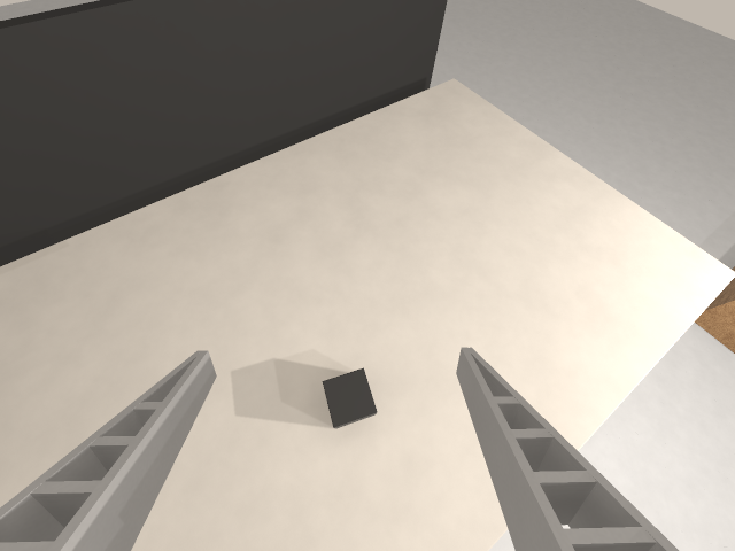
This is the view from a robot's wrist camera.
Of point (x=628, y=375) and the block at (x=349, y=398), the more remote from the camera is point (x=628, y=375).
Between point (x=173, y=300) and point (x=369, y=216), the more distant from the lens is point (x=369, y=216).
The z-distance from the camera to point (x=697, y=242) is 155.7cm.
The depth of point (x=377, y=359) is 37.0cm.
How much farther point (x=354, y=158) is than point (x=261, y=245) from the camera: 9.5cm.
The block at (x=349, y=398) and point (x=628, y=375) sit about 35.0cm from each other.
